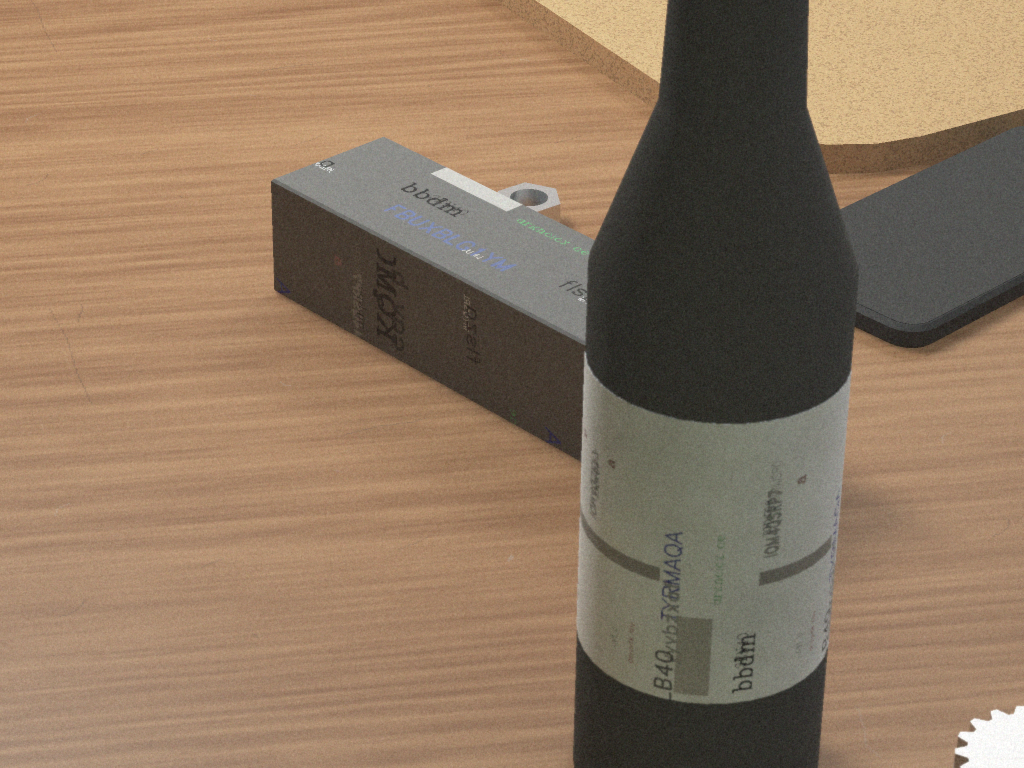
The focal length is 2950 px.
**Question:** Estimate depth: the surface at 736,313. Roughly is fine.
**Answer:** 626 mm.

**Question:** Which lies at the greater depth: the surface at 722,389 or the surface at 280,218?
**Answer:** The surface at 280,218.

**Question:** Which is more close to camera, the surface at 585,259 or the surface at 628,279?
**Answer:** The surface at 628,279.

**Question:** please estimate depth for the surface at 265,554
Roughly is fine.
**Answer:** 799 mm.

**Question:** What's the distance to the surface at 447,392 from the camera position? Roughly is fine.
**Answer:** 874 mm.

